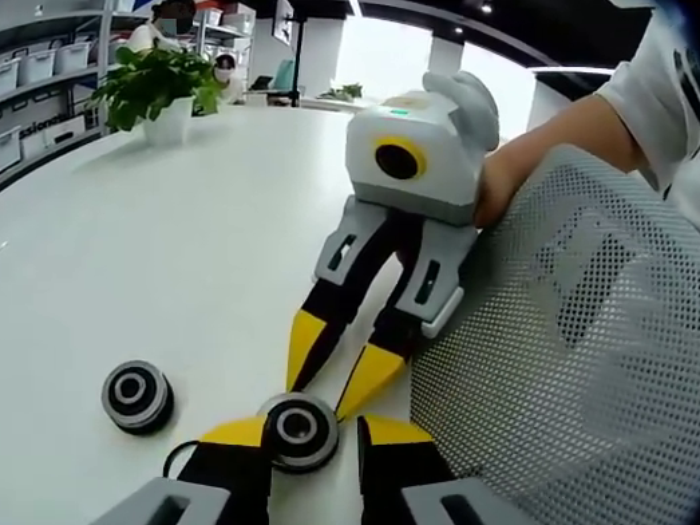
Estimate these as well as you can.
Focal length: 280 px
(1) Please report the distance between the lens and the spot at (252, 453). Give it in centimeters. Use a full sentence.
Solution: The spot at (252, 453) sits 7.0 centimeters from the camera.
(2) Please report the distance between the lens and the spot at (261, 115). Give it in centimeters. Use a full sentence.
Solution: The spot at (261, 115) sits 111.7 centimeters from the camera.
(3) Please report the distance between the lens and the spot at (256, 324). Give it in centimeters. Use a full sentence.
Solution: The spot at (256, 324) sits 18.9 centimeters from the camera.
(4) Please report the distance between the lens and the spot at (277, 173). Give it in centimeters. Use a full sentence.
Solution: The spot at (277, 173) sits 45.4 centimeters from the camera.
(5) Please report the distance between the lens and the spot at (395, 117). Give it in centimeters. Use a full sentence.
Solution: The spot at (395, 117) sits 12.2 centimeters from the camera.
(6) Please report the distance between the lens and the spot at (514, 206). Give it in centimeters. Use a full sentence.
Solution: The spot at (514, 206) sits 18.8 centimeters from the camera.
